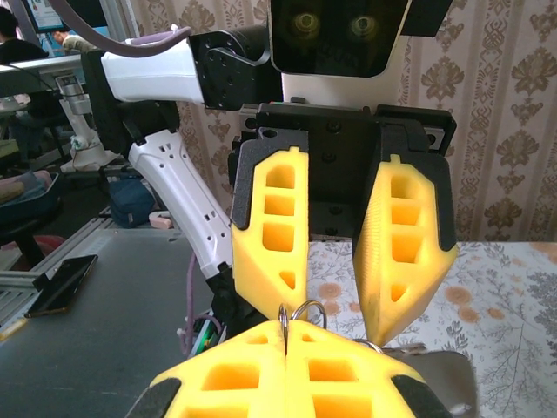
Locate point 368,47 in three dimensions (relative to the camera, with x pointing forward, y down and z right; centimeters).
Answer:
(12.0, -5.7, 3.1)

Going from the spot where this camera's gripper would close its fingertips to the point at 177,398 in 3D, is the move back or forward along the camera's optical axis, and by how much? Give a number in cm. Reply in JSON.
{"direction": "back", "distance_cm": 3.5}

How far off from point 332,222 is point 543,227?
28.27 inches

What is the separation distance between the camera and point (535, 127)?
1.948 feet

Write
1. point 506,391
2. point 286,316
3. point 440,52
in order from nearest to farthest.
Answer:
point 286,316, point 506,391, point 440,52

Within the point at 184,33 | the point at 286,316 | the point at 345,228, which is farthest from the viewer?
the point at 184,33

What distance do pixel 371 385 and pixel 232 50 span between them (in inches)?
9.30

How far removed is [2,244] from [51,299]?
0.735m

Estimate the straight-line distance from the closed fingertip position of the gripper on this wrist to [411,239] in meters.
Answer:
0.054

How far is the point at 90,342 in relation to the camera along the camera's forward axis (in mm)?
547

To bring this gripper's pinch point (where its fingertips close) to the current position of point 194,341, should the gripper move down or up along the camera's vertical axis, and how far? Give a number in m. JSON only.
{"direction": "down", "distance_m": 0.171}

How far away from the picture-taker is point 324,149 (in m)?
0.152

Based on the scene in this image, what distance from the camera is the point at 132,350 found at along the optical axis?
524 mm

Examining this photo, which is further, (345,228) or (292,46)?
(345,228)

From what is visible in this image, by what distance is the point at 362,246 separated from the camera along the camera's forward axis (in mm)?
142

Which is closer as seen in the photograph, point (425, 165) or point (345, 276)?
point (425, 165)

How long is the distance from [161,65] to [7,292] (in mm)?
653

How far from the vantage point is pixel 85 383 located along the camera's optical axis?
482 millimetres

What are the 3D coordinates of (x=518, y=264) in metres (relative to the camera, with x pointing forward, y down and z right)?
(0.578, 0.095, 0.408)

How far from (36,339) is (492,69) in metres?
0.891

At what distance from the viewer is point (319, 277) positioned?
0.615m

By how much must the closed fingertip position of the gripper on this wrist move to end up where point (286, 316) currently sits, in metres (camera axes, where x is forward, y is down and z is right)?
(0.008, -0.003, 0.001)

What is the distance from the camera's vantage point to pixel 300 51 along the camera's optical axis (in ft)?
0.421

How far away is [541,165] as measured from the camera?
0.624m

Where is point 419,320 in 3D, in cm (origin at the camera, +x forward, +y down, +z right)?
(50.3, 16.7, 20.6)

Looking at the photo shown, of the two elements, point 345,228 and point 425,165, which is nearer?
point 425,165

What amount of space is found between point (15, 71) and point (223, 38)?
69.2 centimetres
